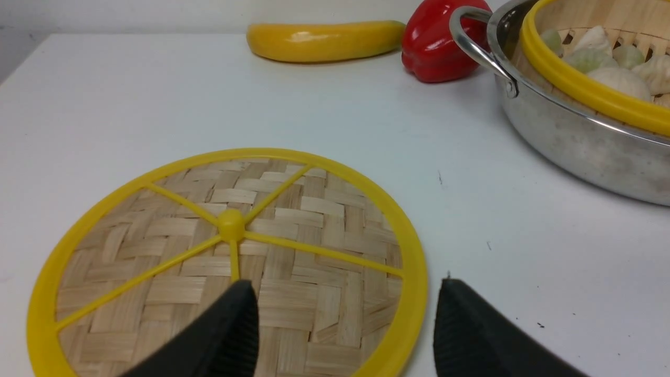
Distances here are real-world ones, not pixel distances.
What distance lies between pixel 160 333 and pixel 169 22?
1.313ft

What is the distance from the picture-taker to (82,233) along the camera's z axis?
0.287 metres

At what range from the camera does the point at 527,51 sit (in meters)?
0.354

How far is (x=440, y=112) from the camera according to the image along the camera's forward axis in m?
0.428

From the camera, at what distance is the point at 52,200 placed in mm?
328

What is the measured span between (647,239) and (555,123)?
0.326ft

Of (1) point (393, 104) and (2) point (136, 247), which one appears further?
(1) point (393, 104)

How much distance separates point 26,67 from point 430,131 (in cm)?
39.1

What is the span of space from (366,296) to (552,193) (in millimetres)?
182

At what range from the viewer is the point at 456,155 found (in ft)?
1.250

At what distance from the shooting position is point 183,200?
0.296 meters

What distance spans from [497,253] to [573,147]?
0.091 m

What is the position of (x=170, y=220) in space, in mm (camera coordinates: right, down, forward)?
(-98, 19, 283)

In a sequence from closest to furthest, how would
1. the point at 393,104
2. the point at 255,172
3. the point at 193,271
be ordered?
1. the point at 193,271
2. the point at 255,172
3. the point at 393,104

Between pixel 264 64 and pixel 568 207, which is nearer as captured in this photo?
pixel 568 207

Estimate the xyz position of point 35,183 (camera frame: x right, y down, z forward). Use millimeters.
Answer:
(-213, -4, 340)

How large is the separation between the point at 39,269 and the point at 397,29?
0.387 metres

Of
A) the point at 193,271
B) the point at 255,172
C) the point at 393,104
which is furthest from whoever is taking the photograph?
the point at 393,104

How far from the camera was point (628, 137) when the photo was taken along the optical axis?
0.929ft

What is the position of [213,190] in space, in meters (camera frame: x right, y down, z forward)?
(-0.078, 0.001, 0.306)

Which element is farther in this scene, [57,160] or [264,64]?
[264,64]

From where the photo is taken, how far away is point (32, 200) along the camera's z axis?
12.90 inches

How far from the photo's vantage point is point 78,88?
43.9 cm
